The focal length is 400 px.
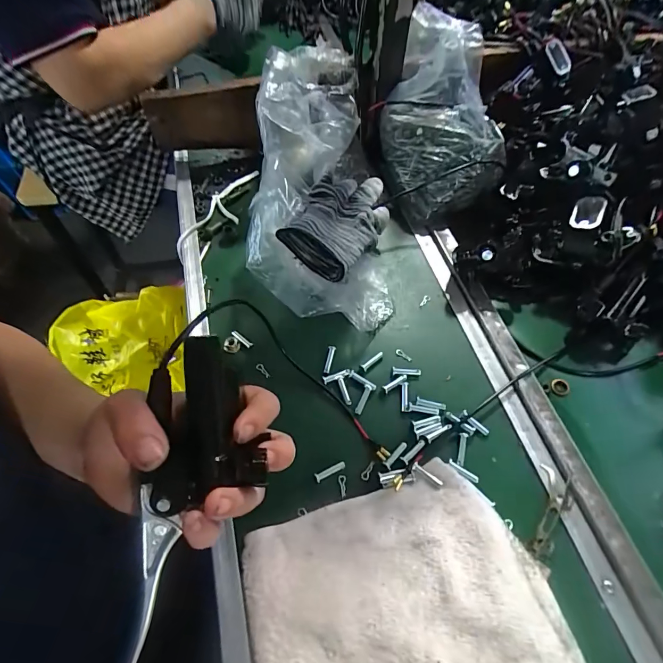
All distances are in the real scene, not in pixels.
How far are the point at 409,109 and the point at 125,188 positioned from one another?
54.6cm

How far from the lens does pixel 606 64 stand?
443mm

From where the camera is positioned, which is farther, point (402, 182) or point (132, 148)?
point (132, 148)

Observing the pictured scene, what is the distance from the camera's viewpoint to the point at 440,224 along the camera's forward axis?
491 mm

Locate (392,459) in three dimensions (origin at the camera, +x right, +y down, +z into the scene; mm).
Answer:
(51, 107, 338)

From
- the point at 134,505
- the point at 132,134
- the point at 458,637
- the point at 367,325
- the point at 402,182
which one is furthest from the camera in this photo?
the point at 132,134

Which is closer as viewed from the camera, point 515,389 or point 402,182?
point 515,389

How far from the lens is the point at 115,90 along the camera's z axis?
1.787 feet

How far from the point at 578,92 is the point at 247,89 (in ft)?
1.294

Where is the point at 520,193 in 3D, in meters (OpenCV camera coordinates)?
(0.224, -0.163, 0.478)

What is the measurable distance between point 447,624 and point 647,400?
285 millimetres

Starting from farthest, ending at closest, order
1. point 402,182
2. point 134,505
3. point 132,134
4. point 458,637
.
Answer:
1. point 132,134
2. point 402,182
3. point 458,637
4. point 134,505

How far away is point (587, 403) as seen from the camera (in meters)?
0.380

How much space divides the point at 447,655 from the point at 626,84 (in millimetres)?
571

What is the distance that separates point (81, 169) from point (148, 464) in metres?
0.719

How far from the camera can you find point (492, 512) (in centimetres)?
31.3

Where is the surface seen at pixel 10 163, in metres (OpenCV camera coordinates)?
(-1.081, -0.565, 1.361)

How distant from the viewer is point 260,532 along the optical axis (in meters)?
0.304

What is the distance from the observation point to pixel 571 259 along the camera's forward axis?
0.424 metres

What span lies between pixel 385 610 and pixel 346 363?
19.7cm

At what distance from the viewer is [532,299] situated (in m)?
0.451

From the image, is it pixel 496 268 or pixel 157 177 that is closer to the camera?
pixel 496 268

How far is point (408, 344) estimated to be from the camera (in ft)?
1.343
